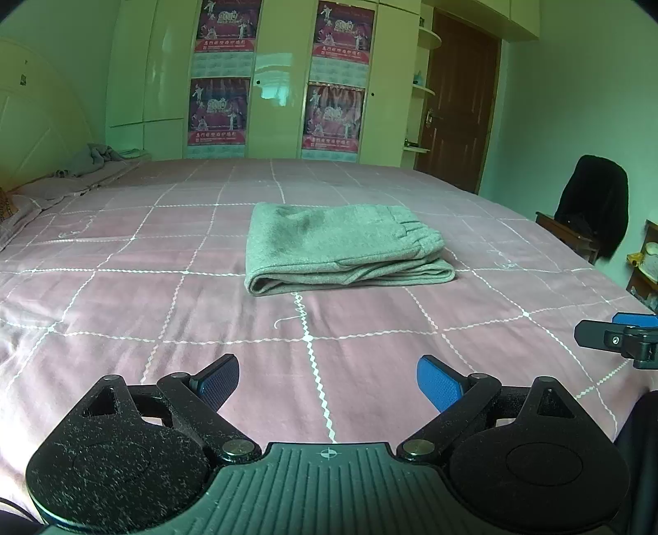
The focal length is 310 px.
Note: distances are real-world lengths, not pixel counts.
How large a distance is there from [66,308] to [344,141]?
1.937m

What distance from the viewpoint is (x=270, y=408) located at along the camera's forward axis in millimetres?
228

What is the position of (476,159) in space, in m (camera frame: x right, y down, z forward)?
(1.430, -1.229, 2.617)

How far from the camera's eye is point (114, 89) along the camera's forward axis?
1.238 m

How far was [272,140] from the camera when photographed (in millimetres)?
1774

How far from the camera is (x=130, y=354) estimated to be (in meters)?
0.247

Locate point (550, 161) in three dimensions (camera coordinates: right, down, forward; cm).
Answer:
(180.0, -100.7, 191.3)

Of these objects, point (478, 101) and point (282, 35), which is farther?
point (478, 101)

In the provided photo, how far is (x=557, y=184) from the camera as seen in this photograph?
1.892 metres

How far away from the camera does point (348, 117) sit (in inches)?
71.35

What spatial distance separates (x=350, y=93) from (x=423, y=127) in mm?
921

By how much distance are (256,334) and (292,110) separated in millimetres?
1802

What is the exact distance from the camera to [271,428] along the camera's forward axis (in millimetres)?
211

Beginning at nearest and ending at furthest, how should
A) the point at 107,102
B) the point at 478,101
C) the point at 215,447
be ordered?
the point at 215,447 < the point at 107,102 < the point at 478,101

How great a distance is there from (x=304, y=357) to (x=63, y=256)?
468 mm

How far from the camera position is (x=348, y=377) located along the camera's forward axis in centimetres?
26.9

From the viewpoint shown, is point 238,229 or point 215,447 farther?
point 238,229
